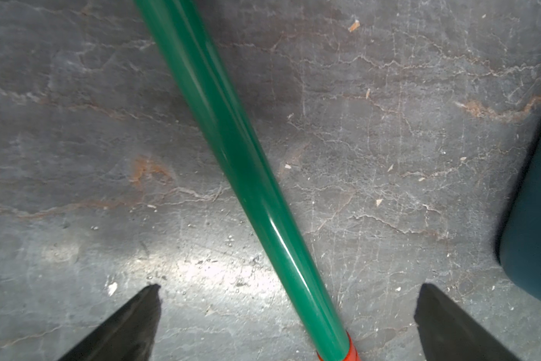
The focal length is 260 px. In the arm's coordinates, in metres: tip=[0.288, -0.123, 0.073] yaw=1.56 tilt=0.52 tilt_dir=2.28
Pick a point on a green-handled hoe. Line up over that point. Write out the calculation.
Green-handled hoe: at (219, 113)
Spot straight below the gripper: (245, 236)
Gap right in the picture ~ -0.017 m
Gap up in the picture ~ 0.066 m
Picture right, in the arm's axes = (cos(yaw), sin(yaw)) = (cos(1.56), sin(1.56)) = (0.011, 1.000)
Picture up, in the arm's axes = (-sin(yaw), cos(yaw)) = (-1.000, 0.011)
Move = gap right * picture right + gap up * picture up = -0.017 * (0.011, 1.000) + 0.066 * (-1.000, 0.011) = (-0.066, -0.016) m
Target = tip + move = (0.288, -0.123) + (-0.066, -0.016) = (0.222, -0.139) m
Distance to move = sqrt((-0.066)**2 + (-0.016)**2) = 0.068 m
Lined up to begin with (within 0.02 m)? 0.068 >= 0.02, so no
